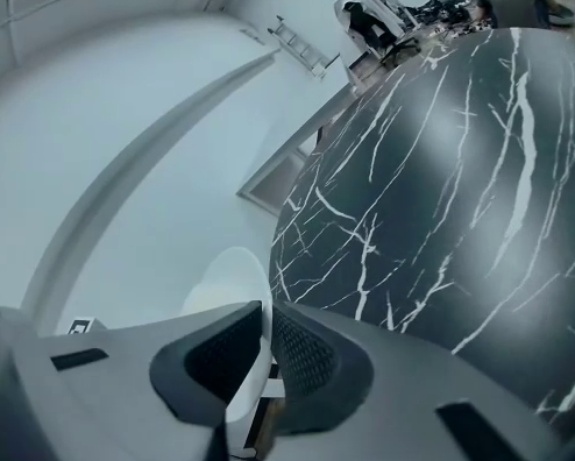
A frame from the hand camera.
At what distance from the camera does the surface at (215, 62) appear?
A. 131.2 cm
B. 261.6 cm
Answer: A
At what distance from the camera does the surface at (116, 201) appear?
A. 44.3 cm
B. 71.1 cm
Answer: B
At what distance from the camera does the surface at (196, 77) appear?
A. 108.9 cm
B. 66.9 cm
Answer: A
At what distance from the camera does the surface at (300, 127) appear?
A. 119.9 cm
B. 195.8 cm
C. 45.0 cm
D. 73.4 cm
Answer: D
At what distance from the camera does the surface at (210, 164) appear?
A. 116.1 cm
B. 224.9 cm
Answer: A
At what distance from the camera does the surface at (107, 217) appear?
A. 619.7 cm
B. 66.5 cm
C. 294.5 cm
D. 140.0 cm
Answer: B
What's the distance to the surface at (175, 59) from the camera position?
A. 98.8 cm
B. 59.9 cm
Answer: A
